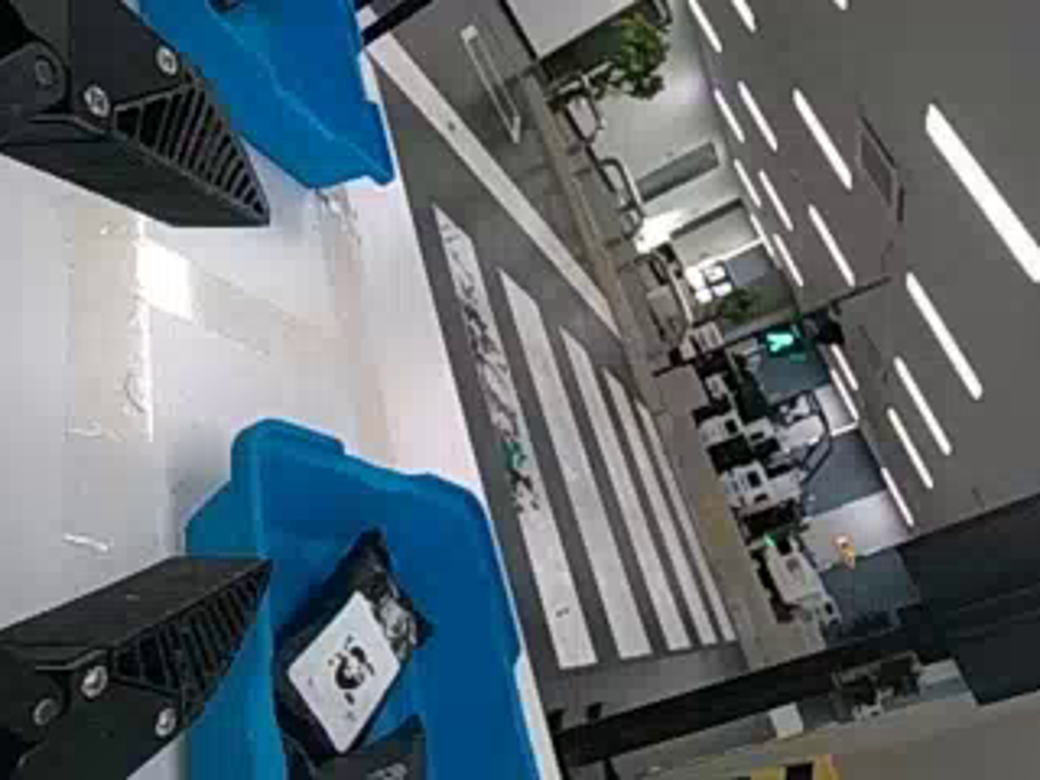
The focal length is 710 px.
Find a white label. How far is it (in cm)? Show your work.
Position in the image: (342, 674)
Opposite edges: (312, 714), (381, 637)
Size in pixels = sqrt((381 - 312)^2 + (714 - 637)^2) = 103 px
True size ≈ 5.8 cm
Distance = focal length * true size / size in pixels = 710 * 5.8 / 103 = 40.0 cm
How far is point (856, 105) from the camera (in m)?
5.47
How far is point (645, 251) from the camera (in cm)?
796.4
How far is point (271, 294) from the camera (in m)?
0.53
